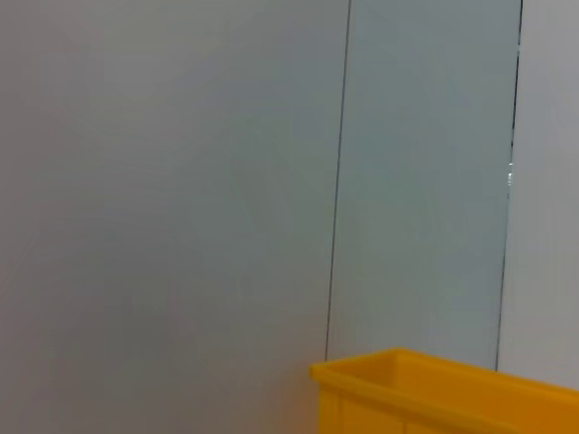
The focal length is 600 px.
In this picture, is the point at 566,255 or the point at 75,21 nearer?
the point at 75,21

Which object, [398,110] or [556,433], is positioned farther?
[398,110]

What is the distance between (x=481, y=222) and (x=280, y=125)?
409 mm

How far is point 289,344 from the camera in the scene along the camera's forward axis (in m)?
0.56

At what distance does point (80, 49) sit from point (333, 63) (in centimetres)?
26.2

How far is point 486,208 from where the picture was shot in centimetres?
84.2

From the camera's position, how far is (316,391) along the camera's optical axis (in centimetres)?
59.4

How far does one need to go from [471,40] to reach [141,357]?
58.2 cm

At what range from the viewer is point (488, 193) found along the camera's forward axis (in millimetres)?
842

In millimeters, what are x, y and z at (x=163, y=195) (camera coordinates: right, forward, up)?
(-96, 458, 16)

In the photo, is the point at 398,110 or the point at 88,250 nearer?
the point at 88,250

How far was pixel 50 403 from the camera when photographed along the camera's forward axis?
404mm

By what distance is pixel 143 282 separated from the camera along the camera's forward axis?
1.475 feet

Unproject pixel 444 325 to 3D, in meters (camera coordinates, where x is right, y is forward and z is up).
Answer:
(0.197, 0.770, -0.138)

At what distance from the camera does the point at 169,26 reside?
456mm

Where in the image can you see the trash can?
[451,405]

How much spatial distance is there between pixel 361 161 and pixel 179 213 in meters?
0.23

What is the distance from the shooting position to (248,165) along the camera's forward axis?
1.698 feet
